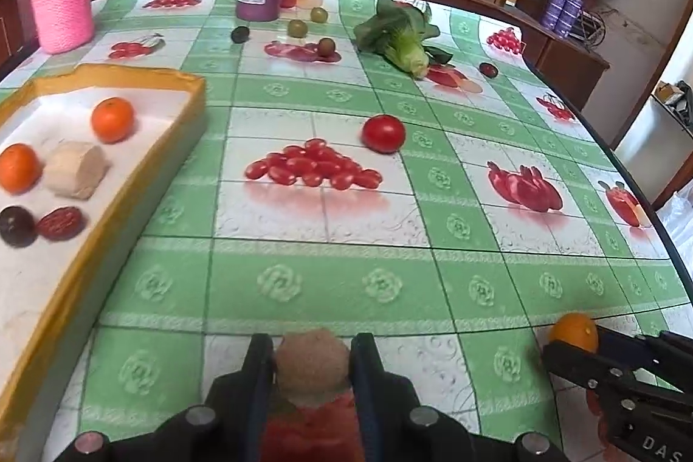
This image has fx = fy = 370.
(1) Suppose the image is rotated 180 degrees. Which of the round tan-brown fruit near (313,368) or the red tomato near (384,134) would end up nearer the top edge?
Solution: The round tan-brown fruit
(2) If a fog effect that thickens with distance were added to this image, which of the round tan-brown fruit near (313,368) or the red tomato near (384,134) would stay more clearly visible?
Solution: The round tan-brown fruit
